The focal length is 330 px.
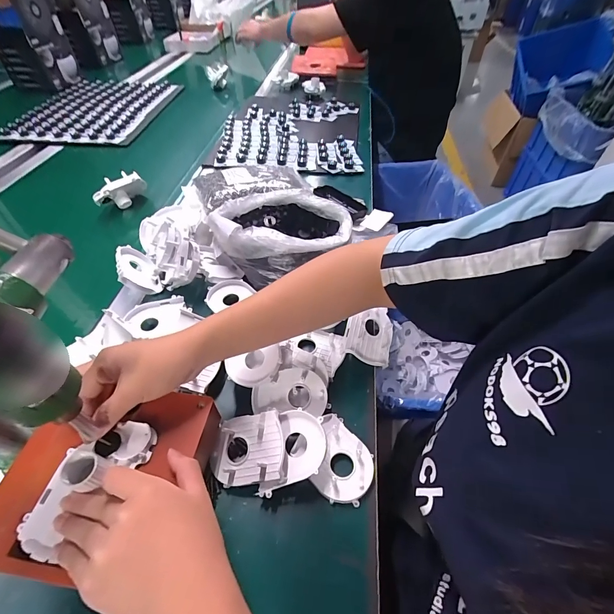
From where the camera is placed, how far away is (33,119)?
0.850 m

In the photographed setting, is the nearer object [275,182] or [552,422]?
[552,422]

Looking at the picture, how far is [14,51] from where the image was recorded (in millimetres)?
941

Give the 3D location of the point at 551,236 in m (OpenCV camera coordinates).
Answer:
(0.152, -0.044, 0.205)

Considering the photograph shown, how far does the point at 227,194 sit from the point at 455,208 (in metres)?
0.695

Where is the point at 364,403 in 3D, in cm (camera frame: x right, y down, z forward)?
(6.9, 11.5, 39.3)

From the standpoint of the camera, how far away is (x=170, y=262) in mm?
484

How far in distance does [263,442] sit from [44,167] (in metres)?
0.858

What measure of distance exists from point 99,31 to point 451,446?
167.3 cm

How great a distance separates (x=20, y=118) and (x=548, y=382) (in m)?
1.218

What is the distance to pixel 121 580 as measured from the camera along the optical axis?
195 mm

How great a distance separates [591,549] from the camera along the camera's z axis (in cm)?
16.5

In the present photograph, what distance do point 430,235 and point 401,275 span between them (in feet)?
0.142

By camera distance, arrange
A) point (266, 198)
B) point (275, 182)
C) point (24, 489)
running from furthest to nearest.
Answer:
point (275, 182)
point (266, 198)
point (24, 489)

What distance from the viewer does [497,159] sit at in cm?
163.9

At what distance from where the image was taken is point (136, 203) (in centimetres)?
66.8

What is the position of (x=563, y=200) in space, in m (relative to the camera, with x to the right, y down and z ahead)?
(0.162, -0.068, 0.208)

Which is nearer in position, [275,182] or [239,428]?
[239,428]

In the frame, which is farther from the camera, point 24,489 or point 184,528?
point 24,489

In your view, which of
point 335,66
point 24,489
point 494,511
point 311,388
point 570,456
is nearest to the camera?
point 570,456

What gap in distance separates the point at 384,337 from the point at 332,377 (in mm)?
93

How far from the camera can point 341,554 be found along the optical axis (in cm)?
29.9

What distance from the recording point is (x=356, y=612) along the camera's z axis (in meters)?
0.268
